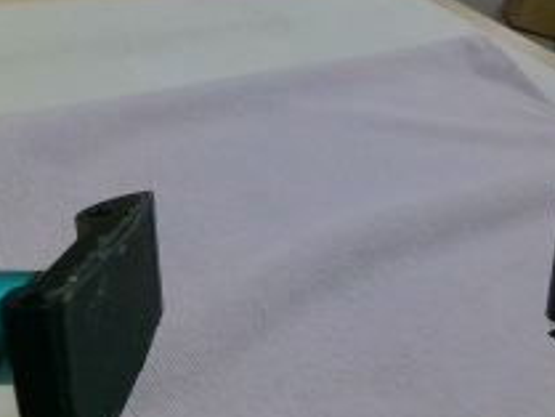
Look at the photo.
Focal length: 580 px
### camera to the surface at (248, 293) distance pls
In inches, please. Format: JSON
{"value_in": 8.3}

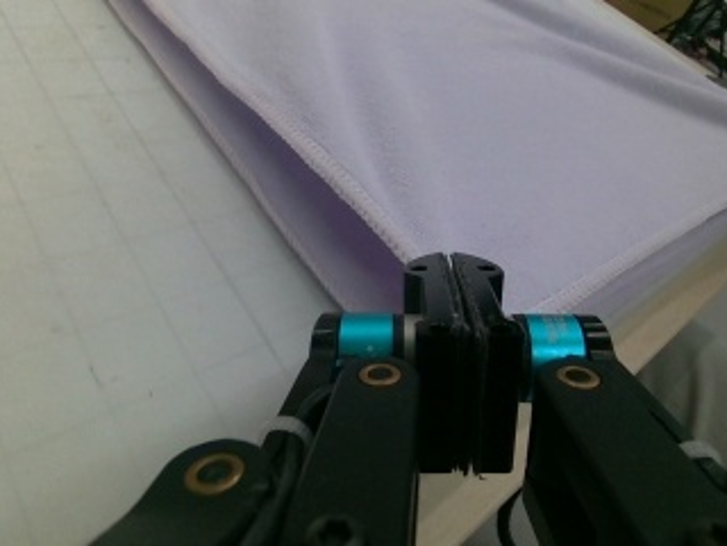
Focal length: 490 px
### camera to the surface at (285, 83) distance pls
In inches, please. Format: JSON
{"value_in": 8.4}

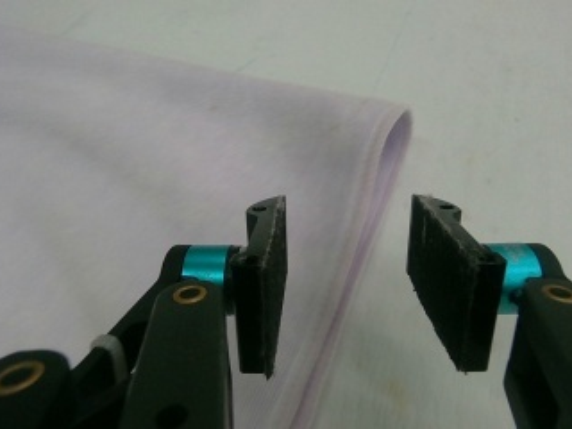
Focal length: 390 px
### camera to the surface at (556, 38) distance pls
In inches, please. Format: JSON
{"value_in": 7.9}

